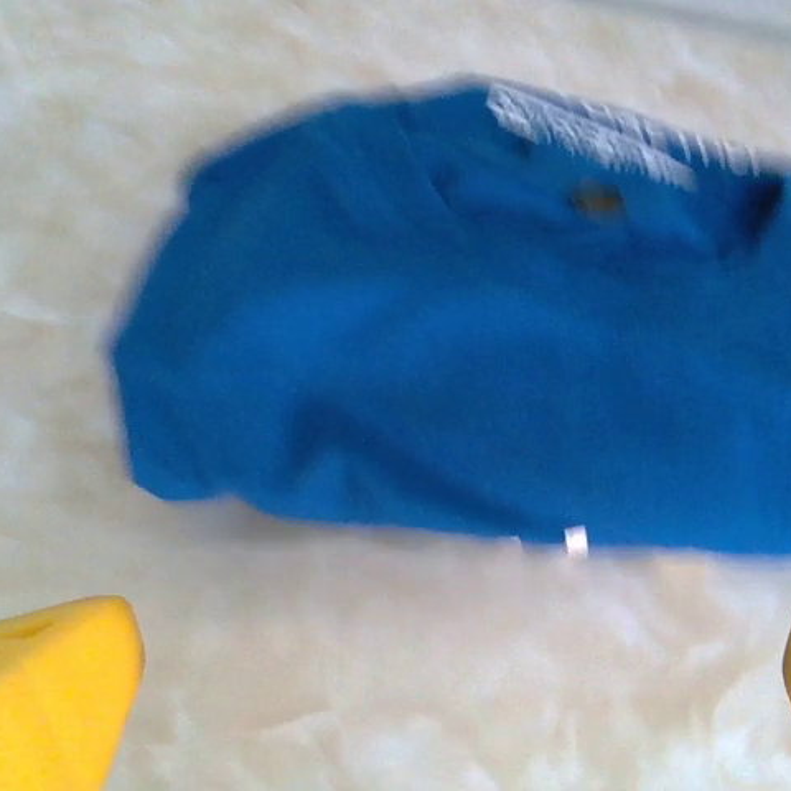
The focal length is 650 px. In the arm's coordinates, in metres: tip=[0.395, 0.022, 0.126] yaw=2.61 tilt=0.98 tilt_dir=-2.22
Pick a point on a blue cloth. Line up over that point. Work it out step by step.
Blue cloth: pixel (462, 305)
Where the gripper would land: (394, 701)
Gap right in the picture ≈ 0.009 m
Gap up in the picture ≈ 0.101 m
Picture right, in the arm's axes = (cos(yaw), sin(yaw)) = (cos(2.61), sin(2.61)) = (-0.862, 0.507)
Picture up, in the arm's axes = (-sin(yaw), cos(yaw)) = (-0.507, -0.862)
Move = gap right × picture right + gap up × picture up = 0.009 × (-0.862, 0.507) + 0.101 × (-0.507, -0.862) = (-0.059, -0.082) m
Target = tip + move = (0.395, 0.022) + (-0.059, -0.082) = (0.336, -0.060) m
Length of the move = √((-0.059)² + (-0.082)²) = 0.101 m
Lined up to begin with (within 0.02 m)? 0.101 ≥ 0.02, so no
